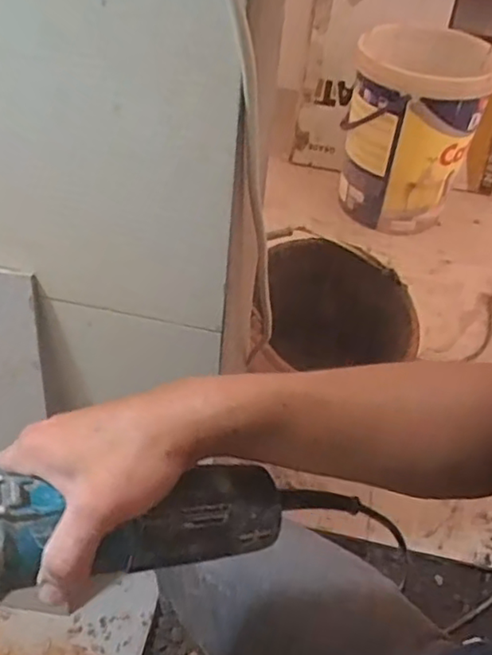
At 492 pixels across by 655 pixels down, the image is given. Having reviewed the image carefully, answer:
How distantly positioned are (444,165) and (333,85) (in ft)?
1.36

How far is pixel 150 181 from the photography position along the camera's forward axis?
1.593ft

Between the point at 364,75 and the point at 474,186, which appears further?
the point at 474,186

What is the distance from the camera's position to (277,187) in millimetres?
1828

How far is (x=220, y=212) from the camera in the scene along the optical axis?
1.614ft

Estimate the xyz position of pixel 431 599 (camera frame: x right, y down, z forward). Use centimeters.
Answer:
(28.2, 41.3, 91.7)

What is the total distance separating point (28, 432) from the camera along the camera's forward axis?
35.5 centimetres

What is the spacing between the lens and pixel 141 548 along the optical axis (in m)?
0.35

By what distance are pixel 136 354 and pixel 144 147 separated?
213 mm

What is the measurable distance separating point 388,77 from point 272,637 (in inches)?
43.86

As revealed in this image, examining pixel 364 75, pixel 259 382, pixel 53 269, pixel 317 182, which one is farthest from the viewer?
pixel 317 182

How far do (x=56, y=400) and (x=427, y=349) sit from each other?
0.85 m

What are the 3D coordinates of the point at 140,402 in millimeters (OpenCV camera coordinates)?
(-61, 44, 359)

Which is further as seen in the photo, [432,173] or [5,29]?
[432,173]

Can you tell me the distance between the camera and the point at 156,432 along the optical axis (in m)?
0.34

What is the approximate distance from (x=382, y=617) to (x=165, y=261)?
367 millimetres

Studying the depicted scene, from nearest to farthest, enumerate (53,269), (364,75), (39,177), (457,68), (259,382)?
(259,382), (39,177), (53,269), (364,75), (457,68)

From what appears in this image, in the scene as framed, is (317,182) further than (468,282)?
Yes

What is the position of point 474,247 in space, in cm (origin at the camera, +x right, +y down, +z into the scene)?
(55.8, -18.8, 156.8)

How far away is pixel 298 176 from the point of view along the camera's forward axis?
1.79 m

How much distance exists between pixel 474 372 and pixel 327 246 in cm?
69.0

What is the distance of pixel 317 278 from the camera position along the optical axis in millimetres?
1103

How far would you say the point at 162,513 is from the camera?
14.07 inches
